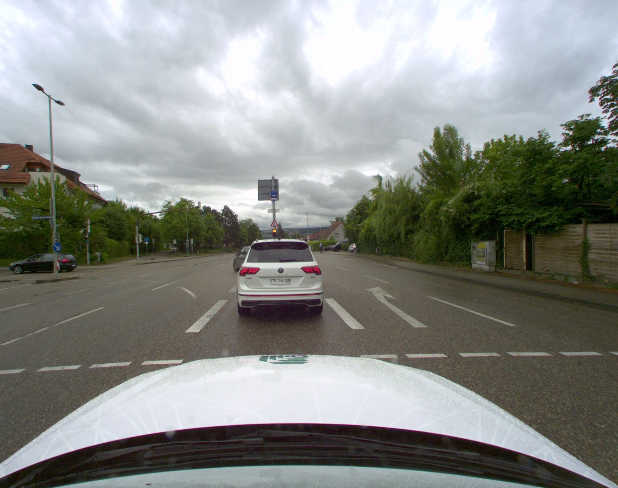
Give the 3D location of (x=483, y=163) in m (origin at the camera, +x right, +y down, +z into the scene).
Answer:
(10.90, -5.06, 20.13)

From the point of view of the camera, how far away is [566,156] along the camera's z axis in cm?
1130

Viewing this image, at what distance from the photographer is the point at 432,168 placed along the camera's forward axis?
1808 centimetres

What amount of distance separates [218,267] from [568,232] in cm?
1829

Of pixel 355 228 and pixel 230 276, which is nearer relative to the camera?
pixel 230 276

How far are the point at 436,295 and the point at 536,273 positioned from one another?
594cm

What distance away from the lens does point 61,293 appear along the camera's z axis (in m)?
10.7

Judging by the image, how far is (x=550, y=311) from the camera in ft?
23.4

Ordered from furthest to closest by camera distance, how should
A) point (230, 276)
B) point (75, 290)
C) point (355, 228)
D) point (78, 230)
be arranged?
point (355, 228) > point (78, 230) > point (230, 276) > point (75, 290)

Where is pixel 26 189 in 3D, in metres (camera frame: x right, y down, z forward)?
(-27.13, -5.16, 26.03)

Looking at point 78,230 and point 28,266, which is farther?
point 78,230

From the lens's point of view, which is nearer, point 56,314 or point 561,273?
point 56,314

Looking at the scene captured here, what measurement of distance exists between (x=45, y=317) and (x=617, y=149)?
602 inches

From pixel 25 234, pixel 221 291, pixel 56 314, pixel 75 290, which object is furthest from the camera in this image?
pixel 25 234

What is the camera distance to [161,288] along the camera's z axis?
428 inches

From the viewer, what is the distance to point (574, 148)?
36.1ft

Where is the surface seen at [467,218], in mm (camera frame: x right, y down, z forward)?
(7250, -1158, 14781)

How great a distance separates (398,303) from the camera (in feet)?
25.4

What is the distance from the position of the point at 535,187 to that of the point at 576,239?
4.64 meters

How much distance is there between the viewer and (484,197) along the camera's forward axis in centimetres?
1350

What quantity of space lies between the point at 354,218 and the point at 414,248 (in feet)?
58.2

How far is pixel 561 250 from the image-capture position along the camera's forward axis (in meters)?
11.6

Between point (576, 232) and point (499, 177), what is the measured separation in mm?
6503
